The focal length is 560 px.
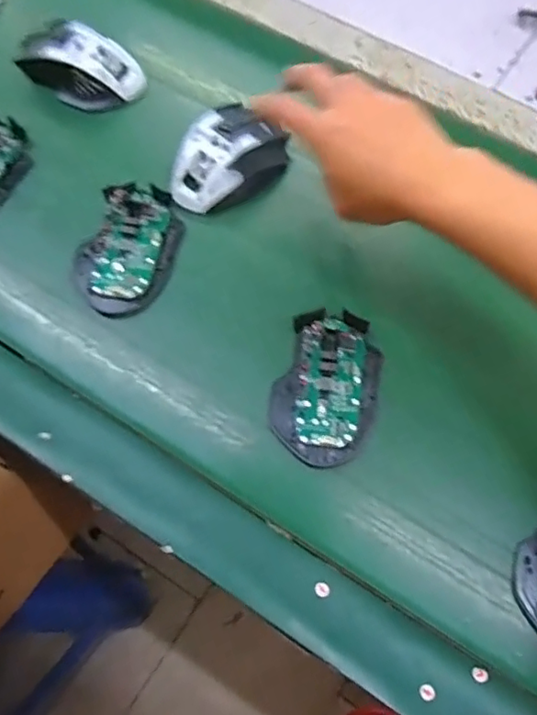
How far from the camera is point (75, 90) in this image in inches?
20.95

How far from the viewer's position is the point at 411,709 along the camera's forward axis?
0.319 metres

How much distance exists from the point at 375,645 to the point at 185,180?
0.385m

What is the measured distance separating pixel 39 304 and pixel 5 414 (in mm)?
91

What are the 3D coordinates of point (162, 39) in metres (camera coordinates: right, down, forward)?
(-0.099, -0.310, 0.576)

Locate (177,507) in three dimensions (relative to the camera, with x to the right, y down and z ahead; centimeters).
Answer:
(-5.8, 10.2, 37.7)

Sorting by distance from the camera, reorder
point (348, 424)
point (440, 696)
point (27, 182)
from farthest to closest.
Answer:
1. point (27, 182)
2. point (348, 424)
3. point (440, 696)

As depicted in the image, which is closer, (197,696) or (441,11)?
(441,11)

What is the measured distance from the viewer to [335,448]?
0.385 metres

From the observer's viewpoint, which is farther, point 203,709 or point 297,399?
point 203,709

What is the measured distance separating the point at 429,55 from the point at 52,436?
500 mm

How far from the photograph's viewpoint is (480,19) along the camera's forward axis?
0.577 metres

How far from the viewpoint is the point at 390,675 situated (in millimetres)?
327

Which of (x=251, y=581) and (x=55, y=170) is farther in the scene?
(x=55, y=170)

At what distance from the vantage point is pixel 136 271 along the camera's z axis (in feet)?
1.486

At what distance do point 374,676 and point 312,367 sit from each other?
207mm

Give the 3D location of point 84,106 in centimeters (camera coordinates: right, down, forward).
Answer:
(-16.2, -22.6, 53.9)

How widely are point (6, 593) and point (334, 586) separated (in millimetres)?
415

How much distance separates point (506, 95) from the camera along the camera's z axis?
0.524 meters

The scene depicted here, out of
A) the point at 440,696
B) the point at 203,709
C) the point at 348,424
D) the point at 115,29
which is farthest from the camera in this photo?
the point at 203,709

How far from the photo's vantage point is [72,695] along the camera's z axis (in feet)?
3.369

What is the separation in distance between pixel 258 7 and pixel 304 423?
46.0 cm

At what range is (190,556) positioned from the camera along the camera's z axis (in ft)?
1.184
